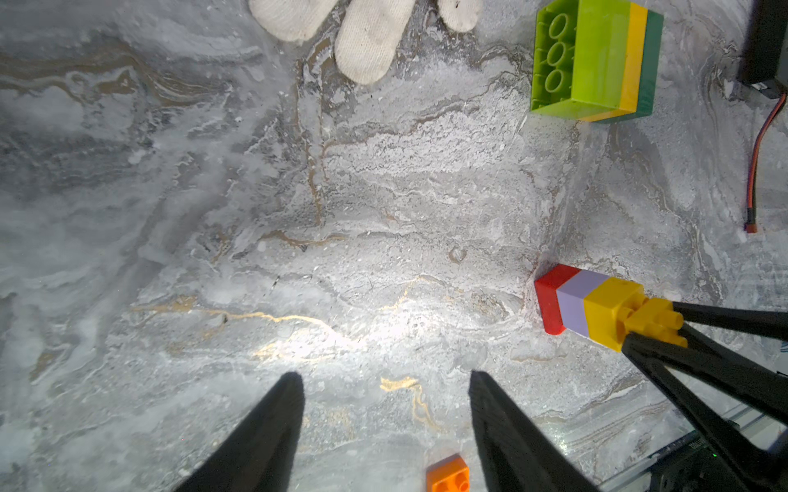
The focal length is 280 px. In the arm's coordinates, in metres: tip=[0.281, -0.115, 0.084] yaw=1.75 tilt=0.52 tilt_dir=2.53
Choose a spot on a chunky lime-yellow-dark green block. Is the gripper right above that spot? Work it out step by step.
Chunky lime-yellow-dark green block: at (597, 59)
Spot straight below the gripper: (340, 310)
Gap right in the picture ~ 0.165 m
Gap up in the picture ~ 0.146 m
Picture right, in the arm's axes = (cos(yaw), sin(yaw)) = (cos(1.75), sin(1.75)) = (-0.178, 0.984)
Picture up, in the arm's axes = (-sin(yaw), cos(yaw)) = (-0.984, -0.178)
Move = gap right * picture right + gap up * picture up = 0.165 * (-0.178, 0.984) + 0.146 * (-0.984, -0.178) = (-0.173, 0.136) m
Target = tip + move = (0.281, -0.115) + (-0.173, 0.136) = (0.108, 0.021) m
Length of the move = sqrt((-0.173)**2 + 0.136**2) = 0.220 m
Lined up (within 0.02 m)? 0.220 >= 0.02, so no
